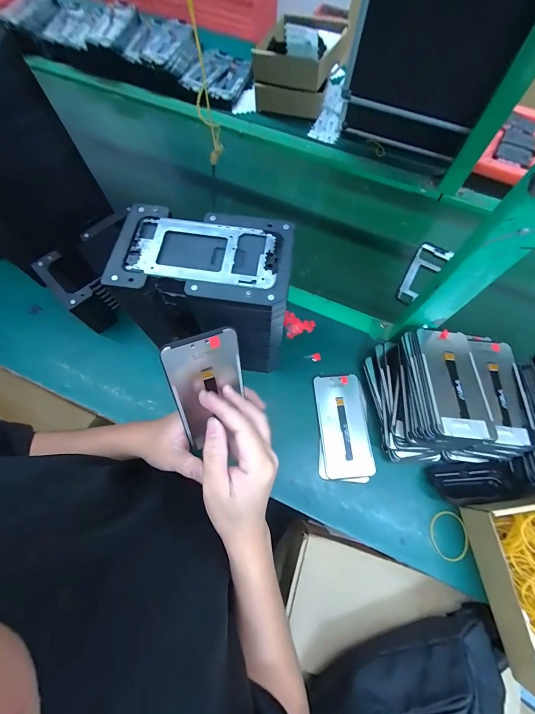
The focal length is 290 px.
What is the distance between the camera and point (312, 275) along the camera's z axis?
1.829ft

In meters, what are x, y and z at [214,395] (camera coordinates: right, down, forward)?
(-0.051, 0.037, 0.280)

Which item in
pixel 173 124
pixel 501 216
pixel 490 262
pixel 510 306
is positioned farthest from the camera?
pixel 173 124

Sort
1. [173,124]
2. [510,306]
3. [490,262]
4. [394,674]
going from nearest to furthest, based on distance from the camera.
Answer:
1. [490,262]
2. [394,674]
3. [510,306]
4. [173,124]

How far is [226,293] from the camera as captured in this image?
292 mm

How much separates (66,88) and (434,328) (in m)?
1.123

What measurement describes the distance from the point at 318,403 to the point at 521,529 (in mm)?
286

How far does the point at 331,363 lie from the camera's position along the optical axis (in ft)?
1.607

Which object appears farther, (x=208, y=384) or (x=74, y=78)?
(x=74, y=78)

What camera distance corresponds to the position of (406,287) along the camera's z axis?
566mm

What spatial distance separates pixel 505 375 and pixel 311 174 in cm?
63.8

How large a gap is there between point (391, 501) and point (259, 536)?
9.49 inches

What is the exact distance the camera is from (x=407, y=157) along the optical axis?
2.248ft

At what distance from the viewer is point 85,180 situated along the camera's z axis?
432mm

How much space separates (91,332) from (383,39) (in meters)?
0.757

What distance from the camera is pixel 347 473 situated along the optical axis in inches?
16.76

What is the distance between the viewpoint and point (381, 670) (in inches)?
13.82

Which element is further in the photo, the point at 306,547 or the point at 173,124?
the point at 173,124

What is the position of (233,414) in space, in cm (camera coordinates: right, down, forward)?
(-3.2, 5.4, 27.5)

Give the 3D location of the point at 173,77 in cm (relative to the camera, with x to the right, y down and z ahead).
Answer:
(-23.0, -68.1, 70.6)

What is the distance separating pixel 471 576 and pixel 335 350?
1.163ft

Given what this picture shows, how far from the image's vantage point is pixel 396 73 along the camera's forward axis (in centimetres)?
59.1

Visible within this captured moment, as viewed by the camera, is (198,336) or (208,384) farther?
(208,384)
